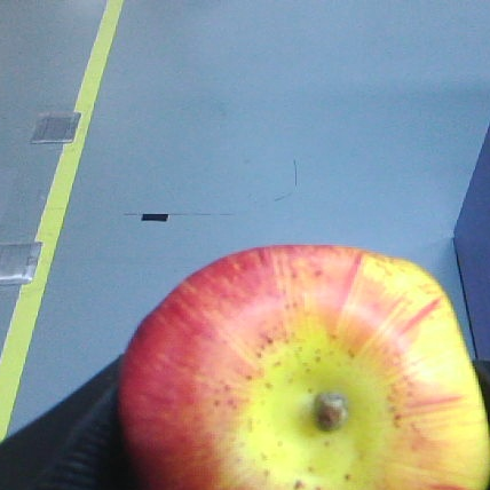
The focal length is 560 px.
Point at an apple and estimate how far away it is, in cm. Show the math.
Location: (302, 409)
Edge pixels: (119, 397), (480, 397)
Size in the image = 480 - 119 = 361 px
True size ≈ 6.6 cm
Distance = focal length * true size / size in the image = 560 * 6.6 / 361 = 10.2 cm
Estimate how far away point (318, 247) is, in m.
0.116
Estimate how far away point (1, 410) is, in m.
1.127
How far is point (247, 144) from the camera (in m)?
1.508
